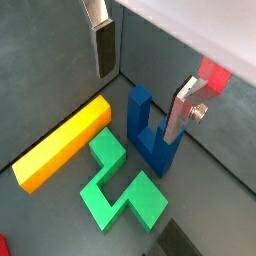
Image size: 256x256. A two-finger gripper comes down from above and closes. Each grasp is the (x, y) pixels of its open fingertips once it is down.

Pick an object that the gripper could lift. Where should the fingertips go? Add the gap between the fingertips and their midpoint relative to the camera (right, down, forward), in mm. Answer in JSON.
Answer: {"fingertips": [[87, 222], [109, 195]], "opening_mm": 50, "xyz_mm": [-45, 104, 272]}

